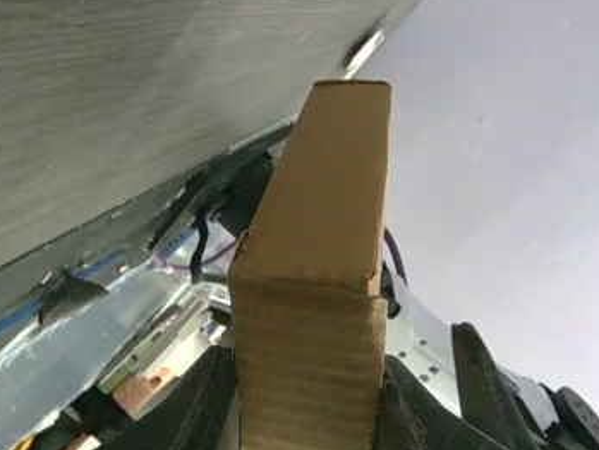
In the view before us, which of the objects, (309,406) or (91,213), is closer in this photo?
(309,406)

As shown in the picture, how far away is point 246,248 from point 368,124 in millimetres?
64

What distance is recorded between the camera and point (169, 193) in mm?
420

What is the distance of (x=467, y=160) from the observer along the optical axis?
2.443 feet

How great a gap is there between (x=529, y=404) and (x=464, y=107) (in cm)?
33.9

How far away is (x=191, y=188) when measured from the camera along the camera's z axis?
0.45 metres

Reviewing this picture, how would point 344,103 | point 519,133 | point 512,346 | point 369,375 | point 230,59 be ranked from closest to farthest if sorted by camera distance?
point 369,375 → point 344,103 → point 230,59 → point 519,133 → point 512,346

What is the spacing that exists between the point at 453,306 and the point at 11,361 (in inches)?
20.81

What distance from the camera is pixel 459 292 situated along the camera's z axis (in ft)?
2.57

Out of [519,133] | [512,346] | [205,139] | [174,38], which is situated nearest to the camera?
[174,38]

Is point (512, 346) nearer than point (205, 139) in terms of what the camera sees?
No

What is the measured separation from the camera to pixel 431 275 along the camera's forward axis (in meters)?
0.79

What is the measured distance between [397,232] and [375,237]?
0.67 meters

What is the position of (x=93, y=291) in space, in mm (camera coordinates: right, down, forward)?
(-108, 35, 356)

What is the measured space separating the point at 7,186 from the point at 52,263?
11.9cm

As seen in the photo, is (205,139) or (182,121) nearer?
(182,121)

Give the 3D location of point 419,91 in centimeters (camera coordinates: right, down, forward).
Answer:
(13.2, -14.5, 74.3)

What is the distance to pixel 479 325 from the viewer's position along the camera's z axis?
2.591 feet

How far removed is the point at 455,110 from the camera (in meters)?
0.74

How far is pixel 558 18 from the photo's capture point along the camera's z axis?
680mm

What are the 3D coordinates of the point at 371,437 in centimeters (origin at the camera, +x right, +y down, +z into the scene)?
(1.3, 3.9, 12.2)

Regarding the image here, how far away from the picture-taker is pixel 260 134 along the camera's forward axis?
0.54 m

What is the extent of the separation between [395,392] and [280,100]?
1.356 feet
